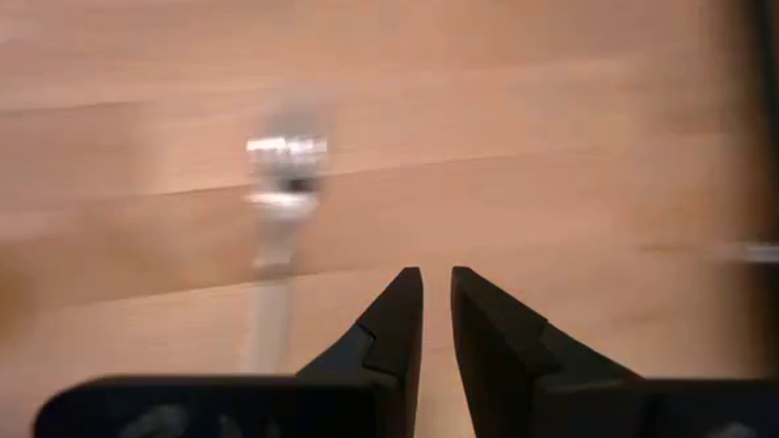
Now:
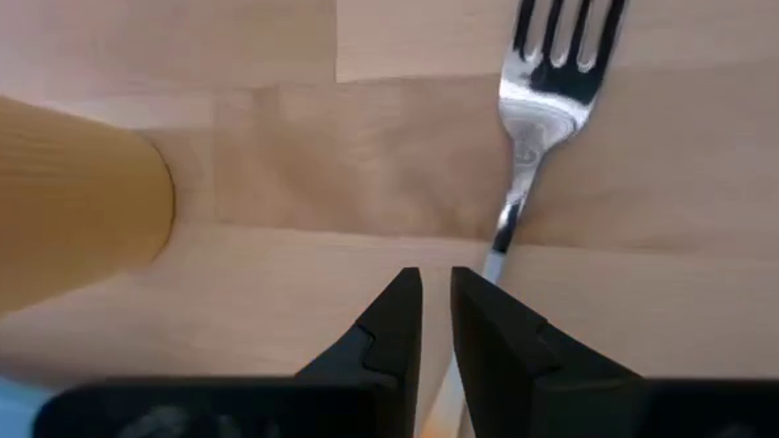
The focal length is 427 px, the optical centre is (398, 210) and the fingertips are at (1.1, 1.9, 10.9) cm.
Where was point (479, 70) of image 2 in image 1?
[240, 182]
